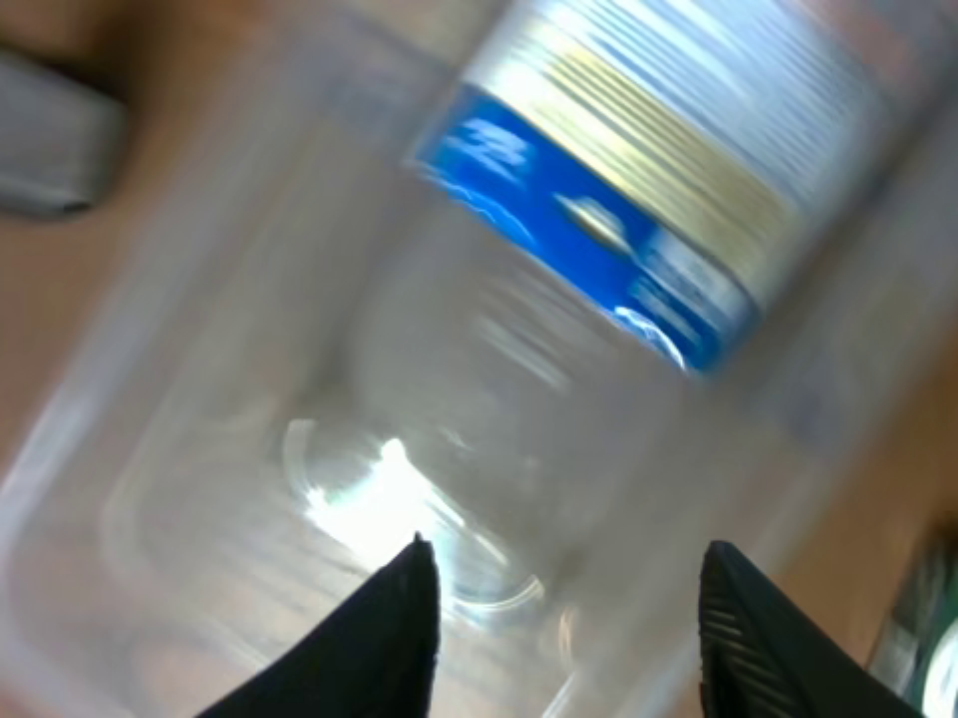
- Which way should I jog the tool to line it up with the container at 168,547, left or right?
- left
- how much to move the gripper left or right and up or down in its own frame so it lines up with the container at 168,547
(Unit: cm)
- left by 14.5 centimetres and down by 8.8 centimetres
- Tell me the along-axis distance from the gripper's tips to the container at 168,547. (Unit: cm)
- about 10.9 centimetres
